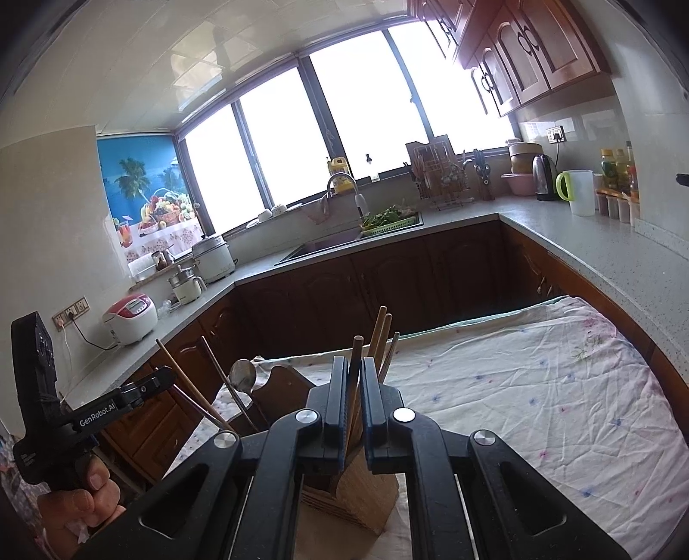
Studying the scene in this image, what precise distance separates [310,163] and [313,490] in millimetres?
1983

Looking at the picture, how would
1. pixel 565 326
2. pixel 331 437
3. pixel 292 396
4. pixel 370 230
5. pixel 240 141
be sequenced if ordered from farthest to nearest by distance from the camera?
1. pixel 240 141
2. pixel 370 230
3. pixel 565 326
4. pixel 292 396
5. pixel 331 437

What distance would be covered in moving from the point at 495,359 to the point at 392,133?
66.64 inches

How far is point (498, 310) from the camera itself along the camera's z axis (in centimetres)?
115.1

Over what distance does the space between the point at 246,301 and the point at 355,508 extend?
144.7cm

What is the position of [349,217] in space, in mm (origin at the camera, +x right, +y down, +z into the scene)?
(-6, -497, 1649)

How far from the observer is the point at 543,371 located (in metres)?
0.30

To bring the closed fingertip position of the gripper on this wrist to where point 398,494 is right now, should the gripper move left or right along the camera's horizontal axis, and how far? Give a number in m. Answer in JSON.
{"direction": "right", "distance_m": 0.050}

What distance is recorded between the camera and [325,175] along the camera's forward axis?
1.79 meters

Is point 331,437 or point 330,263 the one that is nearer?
point 331,437

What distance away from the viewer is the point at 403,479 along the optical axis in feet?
0.80

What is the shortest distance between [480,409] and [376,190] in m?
1.49

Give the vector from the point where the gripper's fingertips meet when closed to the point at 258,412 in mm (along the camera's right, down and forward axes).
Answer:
(-98, 86, 119)

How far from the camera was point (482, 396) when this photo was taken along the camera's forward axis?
0.31m

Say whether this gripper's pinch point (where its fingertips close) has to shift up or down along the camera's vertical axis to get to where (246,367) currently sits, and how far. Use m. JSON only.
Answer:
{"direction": "down", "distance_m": 0.038}

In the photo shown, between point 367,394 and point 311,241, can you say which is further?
point 311,241

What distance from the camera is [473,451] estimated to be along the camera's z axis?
0.201 ft

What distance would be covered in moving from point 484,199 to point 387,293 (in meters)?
0.78

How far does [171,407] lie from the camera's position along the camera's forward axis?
34.12 inches

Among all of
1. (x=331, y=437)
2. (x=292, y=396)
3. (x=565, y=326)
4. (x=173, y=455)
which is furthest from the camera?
(x=173, y=455)

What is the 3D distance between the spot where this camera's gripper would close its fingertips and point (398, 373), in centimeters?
31.1

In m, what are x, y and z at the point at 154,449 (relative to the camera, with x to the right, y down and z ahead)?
(-0.787, 0.617, 0.709)

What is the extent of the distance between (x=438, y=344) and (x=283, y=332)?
1.20 meters

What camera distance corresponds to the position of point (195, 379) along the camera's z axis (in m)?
1.04

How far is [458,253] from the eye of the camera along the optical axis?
109.4 cm

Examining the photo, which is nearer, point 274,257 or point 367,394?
point 367,394

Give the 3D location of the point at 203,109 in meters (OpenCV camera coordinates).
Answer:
(-1.289, -1.631, 1.622)
